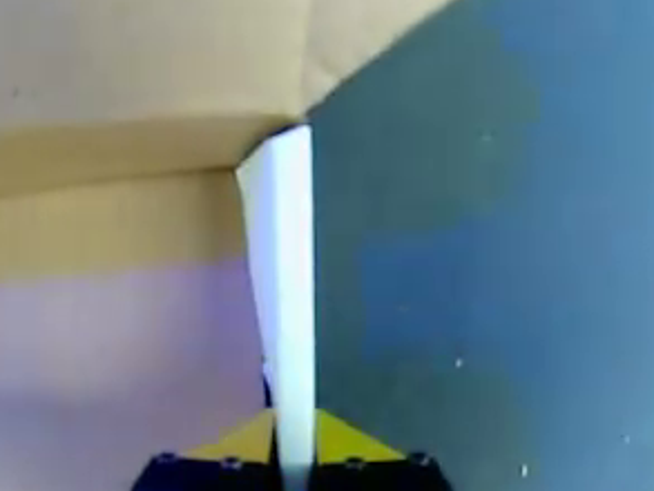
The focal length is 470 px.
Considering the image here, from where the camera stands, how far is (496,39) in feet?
0.432

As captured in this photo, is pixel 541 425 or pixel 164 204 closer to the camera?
pixel 164 204

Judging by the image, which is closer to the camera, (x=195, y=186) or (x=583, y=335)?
(x=195, y=186)

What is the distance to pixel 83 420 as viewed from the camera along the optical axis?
9.1 cm

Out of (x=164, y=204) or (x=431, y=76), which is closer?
(x=164, y=204)

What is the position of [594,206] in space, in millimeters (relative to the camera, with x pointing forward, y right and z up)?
(155, 101, 14)

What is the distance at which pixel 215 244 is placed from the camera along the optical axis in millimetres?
102

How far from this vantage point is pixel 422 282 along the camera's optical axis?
12.4 cm

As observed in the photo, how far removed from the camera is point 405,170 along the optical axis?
0.119 metres

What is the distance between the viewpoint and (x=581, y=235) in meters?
0.152

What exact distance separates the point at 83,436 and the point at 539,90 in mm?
167

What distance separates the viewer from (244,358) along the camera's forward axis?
0.347 ft

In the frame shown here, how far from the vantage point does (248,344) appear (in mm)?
106

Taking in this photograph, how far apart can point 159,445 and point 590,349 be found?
0.156m

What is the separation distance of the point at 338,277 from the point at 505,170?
64 mm

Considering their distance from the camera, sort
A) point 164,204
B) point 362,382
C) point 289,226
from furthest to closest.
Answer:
point 362,382 → point 164,204 → point 289,226

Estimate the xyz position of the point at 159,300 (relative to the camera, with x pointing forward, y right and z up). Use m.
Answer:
(0.097, -0.036, -0.012)

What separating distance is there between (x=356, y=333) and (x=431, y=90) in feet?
0.224

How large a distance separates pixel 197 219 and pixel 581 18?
0.542ft

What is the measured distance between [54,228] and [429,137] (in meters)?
0.096

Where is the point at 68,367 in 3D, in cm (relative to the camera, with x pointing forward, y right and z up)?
(8.9, -5.6, -2.7)

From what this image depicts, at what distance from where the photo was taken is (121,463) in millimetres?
94

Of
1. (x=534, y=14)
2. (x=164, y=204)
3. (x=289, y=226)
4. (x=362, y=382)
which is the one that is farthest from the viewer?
(x=534, y=14)
